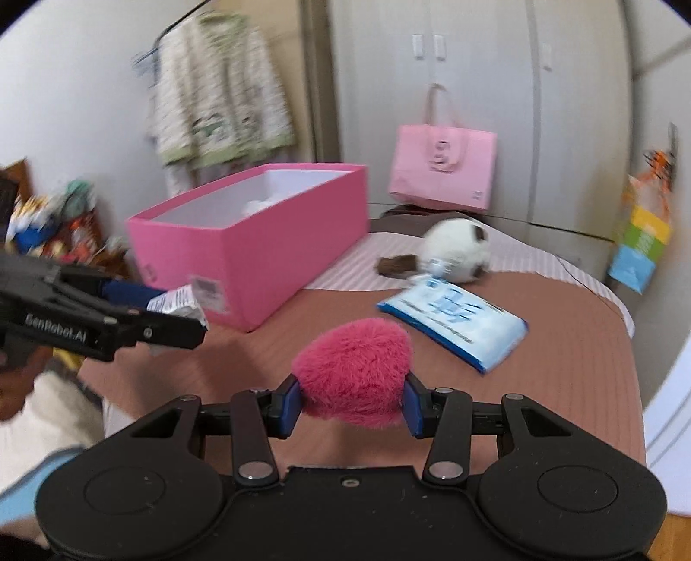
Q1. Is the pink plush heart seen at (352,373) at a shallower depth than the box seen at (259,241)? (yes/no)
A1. Yes.

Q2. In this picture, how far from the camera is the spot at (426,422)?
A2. Approximately 9.4 centimetres.

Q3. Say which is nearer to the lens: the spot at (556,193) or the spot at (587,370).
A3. The spot at (587,370).

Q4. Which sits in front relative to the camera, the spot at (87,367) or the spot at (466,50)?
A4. The spot at (87,367).

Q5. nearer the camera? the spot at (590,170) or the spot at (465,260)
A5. The spot at (465,260).

